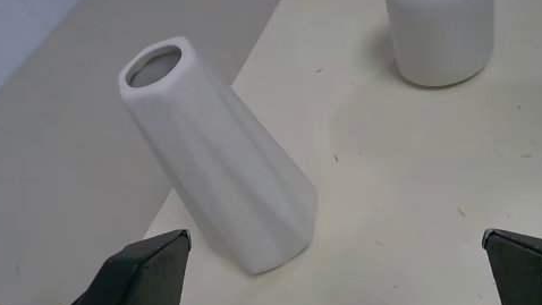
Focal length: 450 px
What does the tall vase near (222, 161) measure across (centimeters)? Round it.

6 centimeters

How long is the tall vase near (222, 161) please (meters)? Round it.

0.15 meters

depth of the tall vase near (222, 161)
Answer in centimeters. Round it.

23 centimeters

